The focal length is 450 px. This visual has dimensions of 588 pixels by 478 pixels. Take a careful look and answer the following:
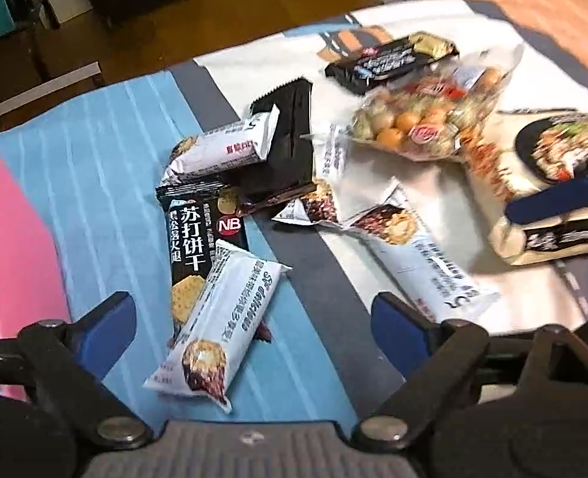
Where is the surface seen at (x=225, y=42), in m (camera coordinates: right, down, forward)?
(-0.189, -0.560, 1.185)

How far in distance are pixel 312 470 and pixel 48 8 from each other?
1.72m

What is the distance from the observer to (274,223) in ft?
1.02

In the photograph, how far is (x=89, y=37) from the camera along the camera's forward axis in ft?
4.17

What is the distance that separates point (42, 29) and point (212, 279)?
1.61 m

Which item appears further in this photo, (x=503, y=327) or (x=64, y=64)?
(x=64, y=64)

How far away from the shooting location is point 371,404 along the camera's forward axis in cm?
23.9

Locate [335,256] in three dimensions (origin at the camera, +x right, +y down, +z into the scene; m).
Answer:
(0.027, 0.011, 0.293)

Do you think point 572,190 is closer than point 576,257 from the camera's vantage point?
Yes

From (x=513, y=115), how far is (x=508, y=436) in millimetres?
305

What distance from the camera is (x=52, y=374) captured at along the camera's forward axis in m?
0.07

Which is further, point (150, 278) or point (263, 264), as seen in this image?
point (150, 278)

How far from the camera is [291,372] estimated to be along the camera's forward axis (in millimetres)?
254

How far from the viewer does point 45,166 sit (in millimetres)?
354

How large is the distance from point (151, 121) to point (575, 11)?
521 millimetres

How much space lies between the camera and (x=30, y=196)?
336 millimetres

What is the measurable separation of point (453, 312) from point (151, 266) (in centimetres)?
19.7

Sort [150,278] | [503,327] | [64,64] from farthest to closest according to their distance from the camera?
1. [64,64]
2. [150,278]
3. [503,327]

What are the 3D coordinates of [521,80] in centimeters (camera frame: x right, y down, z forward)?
(22.0, -14.3, 36.8)

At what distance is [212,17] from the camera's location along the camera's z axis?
126.8 centimetres

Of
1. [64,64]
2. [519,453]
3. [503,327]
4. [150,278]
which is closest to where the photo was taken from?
[519,453]

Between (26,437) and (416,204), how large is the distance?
0.29 meters

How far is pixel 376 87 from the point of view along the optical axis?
36.5 cm
